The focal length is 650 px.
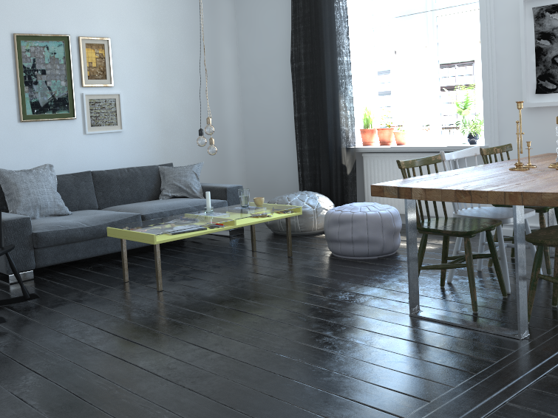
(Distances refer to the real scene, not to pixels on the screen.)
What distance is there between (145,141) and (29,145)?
1.28 meters

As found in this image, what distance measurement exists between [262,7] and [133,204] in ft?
9.27

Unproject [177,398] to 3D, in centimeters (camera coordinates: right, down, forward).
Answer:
(-41, 76, 267)

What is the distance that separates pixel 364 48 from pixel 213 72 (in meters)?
1.77

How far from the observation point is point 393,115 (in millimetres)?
6658

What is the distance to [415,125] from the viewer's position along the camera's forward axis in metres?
6.66

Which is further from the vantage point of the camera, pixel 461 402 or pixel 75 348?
pixel 75 348

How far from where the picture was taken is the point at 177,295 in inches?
167

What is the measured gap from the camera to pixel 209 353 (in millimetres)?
3169

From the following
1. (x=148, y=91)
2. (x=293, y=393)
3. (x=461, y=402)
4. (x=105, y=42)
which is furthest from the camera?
(x=148, y=91)

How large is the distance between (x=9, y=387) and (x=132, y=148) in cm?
415

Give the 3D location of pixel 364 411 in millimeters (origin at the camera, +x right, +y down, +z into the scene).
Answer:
(315, 747, 2490)

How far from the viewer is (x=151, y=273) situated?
4.90m

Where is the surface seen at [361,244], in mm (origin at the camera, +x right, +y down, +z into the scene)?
(625, 267, 4997)

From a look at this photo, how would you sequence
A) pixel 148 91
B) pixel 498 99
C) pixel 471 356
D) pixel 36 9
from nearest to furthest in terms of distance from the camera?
pixel 471 356, pixel 498 99, pixel 36 9, pixel 148 91

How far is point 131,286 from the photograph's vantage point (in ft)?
14.8

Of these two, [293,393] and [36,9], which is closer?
[293,393]

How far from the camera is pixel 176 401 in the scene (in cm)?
265

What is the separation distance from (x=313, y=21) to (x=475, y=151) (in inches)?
113

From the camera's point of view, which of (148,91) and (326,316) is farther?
(148,91)

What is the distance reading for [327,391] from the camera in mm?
2683

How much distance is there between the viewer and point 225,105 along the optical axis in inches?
299

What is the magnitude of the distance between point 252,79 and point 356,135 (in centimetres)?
152
